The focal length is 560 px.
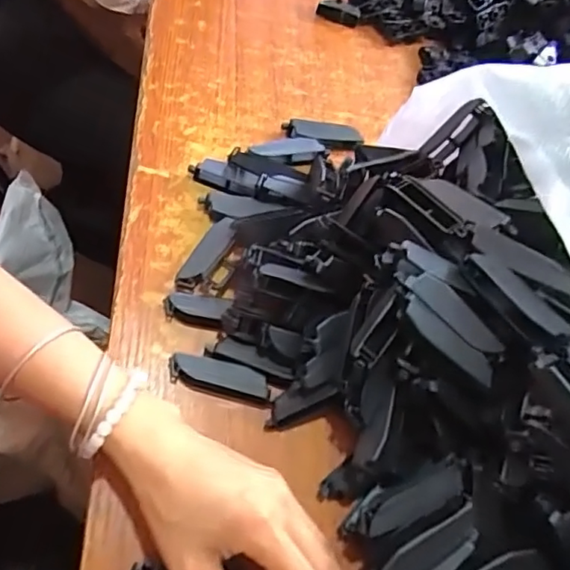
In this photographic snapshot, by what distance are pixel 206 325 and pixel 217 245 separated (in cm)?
6.1

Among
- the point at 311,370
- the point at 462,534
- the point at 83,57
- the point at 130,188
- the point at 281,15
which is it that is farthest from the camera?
the point at 83,57

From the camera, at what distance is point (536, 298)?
0.355 m

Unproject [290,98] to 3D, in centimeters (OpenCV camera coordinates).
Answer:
(0.5, -18.4, 52.3)

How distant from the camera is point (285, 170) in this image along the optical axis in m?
0.451

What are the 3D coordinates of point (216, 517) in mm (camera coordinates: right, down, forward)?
(-36, 114, 309)

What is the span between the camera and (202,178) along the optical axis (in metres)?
0.462

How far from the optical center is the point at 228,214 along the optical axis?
447 millimetres

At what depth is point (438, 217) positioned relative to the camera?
397 millimetres

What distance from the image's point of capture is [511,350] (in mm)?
365

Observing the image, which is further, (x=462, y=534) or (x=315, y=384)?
(x=315, y=384)

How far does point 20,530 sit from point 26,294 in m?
0.512

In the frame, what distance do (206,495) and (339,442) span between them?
0.128 meters

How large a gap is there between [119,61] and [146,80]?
217mm

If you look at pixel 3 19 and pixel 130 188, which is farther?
pixel 3 19

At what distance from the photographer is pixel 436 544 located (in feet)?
1.140

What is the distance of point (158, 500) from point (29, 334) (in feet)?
0.394

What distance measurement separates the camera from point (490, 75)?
360 mm

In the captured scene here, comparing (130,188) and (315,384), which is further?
(130,188)

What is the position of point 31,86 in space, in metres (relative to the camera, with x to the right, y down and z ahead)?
(-0.295, -0.232, 0.607)

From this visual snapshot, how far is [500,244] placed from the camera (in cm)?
36.9

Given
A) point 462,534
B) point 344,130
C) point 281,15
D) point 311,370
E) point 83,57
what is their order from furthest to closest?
point 83,57 → point 281,15 → point 344,130 → point 311,370 → point 462,534

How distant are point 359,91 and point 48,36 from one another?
1.236ft
